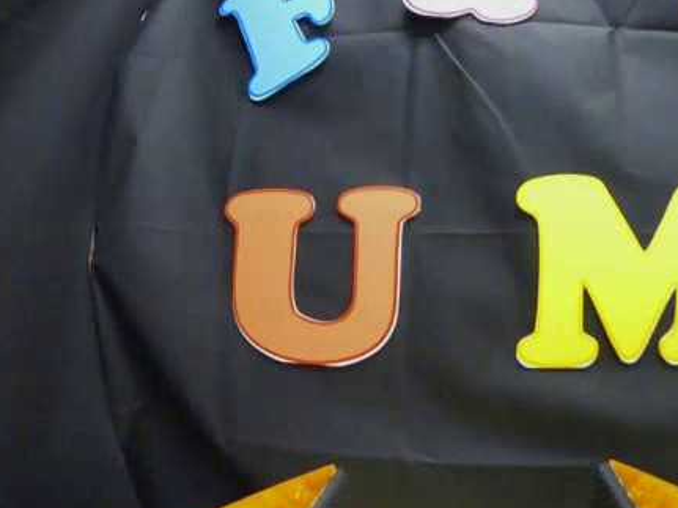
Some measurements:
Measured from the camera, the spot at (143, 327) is 75.1 centimeters away.
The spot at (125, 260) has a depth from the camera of 76.1 centimeters.
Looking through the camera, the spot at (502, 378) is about 61.7 centimeters away.
